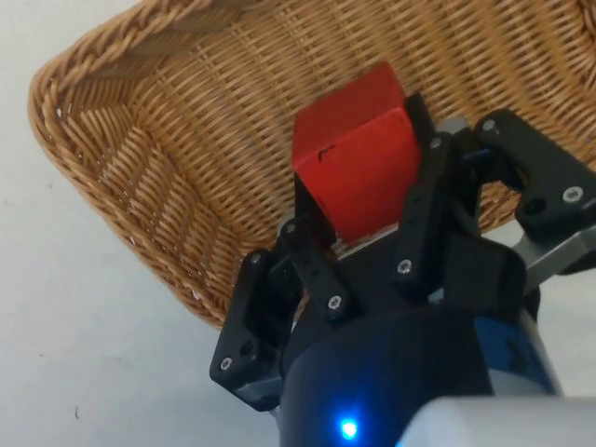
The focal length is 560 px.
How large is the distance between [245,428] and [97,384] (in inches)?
5.24

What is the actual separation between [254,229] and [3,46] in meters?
0.177

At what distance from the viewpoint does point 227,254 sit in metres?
0.364

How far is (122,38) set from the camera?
257 millimetres

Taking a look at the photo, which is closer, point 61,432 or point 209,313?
point 209,313

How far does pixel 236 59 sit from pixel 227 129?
42 mm

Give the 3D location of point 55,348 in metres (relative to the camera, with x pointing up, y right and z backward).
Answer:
(-0.090, -0.190, -0.445)

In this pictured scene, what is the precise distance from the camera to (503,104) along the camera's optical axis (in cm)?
33.0

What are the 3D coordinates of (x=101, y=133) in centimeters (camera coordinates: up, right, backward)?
(5.3, -10.5, -30.2)

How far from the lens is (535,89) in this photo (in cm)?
32.7

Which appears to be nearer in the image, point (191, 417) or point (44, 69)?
point (44, 69)

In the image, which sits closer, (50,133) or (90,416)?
(50,133)

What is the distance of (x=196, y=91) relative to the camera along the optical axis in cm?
32.1

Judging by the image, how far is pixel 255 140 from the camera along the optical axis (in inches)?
13.25

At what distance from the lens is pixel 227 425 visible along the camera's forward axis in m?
0.502

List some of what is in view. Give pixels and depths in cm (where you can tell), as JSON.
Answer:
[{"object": "red cube", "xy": [358, 158]}, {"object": "basket", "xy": [159, 178], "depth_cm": 33.2}]

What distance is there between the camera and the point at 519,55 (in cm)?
31.6

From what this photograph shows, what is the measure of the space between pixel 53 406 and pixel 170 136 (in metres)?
0.284
